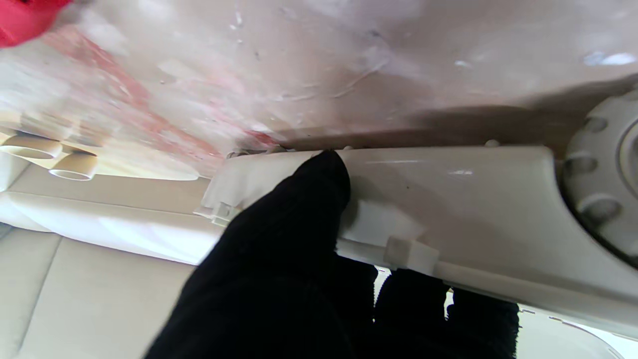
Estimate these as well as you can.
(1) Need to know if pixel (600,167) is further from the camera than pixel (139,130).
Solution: Nope
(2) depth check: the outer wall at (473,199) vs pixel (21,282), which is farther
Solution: pixel (21,282)
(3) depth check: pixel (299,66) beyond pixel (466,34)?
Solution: Yep
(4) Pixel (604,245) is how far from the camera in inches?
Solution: 2.9
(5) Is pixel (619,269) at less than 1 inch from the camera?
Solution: Nope
